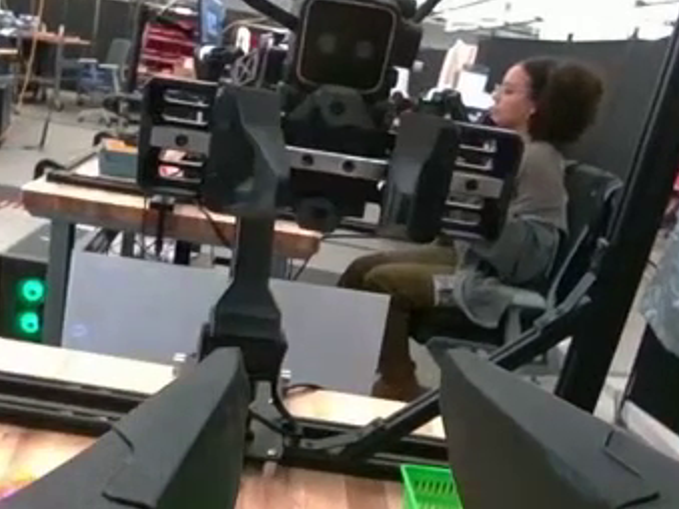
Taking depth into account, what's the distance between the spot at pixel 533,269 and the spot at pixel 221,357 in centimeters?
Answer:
196.5cm
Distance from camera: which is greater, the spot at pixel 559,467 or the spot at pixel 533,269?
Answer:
The spot at pixel 533,269 is farther.
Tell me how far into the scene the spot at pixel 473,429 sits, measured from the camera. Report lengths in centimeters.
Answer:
I'd say 9.2cm.
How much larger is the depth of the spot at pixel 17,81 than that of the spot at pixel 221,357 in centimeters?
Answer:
The spot at pixel 17,81 sits 516.8cm further back.
